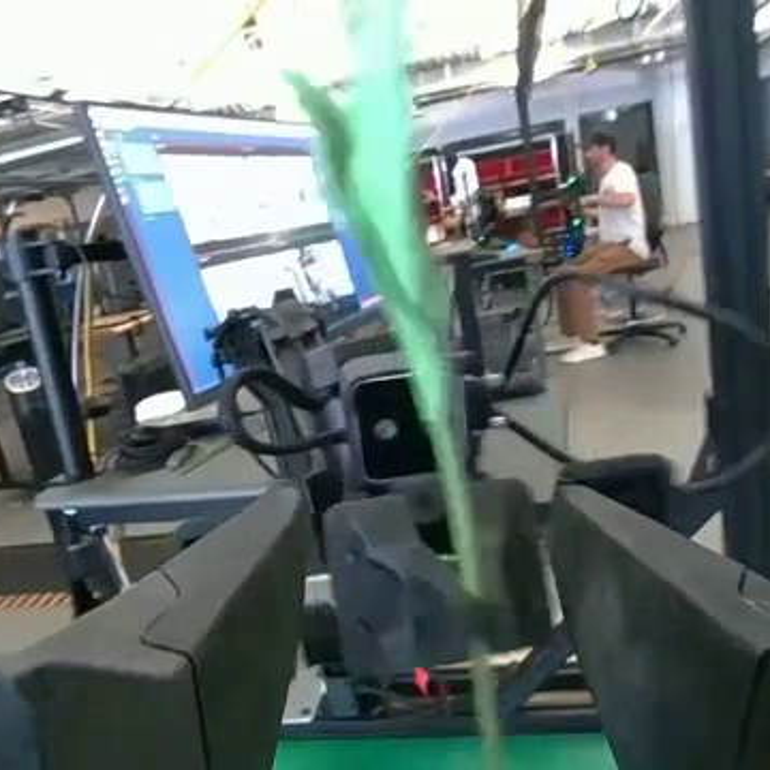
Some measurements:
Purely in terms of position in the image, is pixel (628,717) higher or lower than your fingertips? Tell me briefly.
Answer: In the image, pixel (628,717) appears lower than the fingertips.
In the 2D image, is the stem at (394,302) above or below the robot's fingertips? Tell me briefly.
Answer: In the 2D image, the stem at (394,302) is above the robot's fingertips.
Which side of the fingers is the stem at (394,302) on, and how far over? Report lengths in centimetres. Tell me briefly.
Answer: 0.4 cm to the left.
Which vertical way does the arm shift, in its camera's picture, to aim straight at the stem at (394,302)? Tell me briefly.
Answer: Up, as the camera sees it.
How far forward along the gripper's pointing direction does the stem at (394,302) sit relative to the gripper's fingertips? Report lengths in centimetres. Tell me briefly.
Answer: Something like 5.9 cm.
